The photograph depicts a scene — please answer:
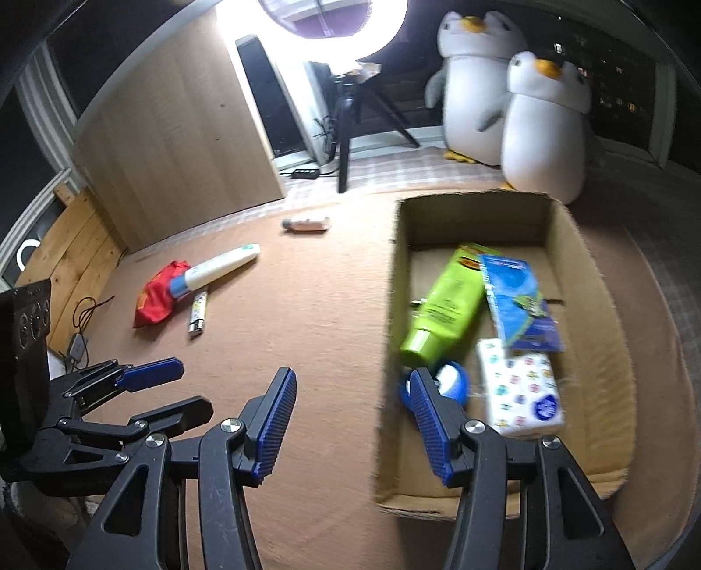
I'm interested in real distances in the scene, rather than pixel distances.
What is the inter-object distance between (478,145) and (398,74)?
221 millimetres

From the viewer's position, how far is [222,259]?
13.48 inches

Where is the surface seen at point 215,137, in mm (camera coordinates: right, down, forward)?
(-244, -297, 370)

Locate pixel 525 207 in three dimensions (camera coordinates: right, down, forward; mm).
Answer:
(175, -98, 221)

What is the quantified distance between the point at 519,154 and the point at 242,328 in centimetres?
39.1

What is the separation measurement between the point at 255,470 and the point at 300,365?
0.187m

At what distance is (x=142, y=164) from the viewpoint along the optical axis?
40.2 cm

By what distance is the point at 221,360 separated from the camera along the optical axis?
28.0cm

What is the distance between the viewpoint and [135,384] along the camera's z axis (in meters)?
0.157

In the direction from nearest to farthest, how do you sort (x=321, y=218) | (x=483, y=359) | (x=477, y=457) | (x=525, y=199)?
(x=477, y=457) < (x=483, y=359) < (x=525, y=199) < (x=321, y=218)

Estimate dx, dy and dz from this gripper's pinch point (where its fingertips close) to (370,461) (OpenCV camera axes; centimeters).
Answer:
(1.3, 8.5, 5.5)

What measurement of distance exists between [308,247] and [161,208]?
0.439m

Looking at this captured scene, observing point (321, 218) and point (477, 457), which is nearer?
point (477, 457)

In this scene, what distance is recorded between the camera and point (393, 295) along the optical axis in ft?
0.635

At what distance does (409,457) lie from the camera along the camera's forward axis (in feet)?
0.570

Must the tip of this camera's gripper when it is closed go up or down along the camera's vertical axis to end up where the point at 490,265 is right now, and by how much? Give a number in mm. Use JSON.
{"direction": "up", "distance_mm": 72}

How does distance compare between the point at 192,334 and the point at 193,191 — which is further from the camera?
the point at 193,191

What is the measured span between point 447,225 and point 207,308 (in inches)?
12.66

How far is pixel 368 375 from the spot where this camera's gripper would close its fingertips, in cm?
10.1

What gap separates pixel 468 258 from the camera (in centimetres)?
24.2

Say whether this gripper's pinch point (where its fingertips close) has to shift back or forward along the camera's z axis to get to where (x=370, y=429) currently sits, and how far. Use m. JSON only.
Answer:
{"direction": "forward", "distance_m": 0.070}

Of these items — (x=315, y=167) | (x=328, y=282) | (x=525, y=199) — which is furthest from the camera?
(x=315, y=167)

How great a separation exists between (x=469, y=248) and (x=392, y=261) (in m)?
0.106

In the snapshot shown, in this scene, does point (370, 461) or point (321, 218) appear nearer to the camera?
point (370, 461)

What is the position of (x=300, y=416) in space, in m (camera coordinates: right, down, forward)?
(-0.045, 0.099, 0.220)

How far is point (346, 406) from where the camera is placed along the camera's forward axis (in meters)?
0.216

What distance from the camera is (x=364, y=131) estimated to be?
484 millimetres
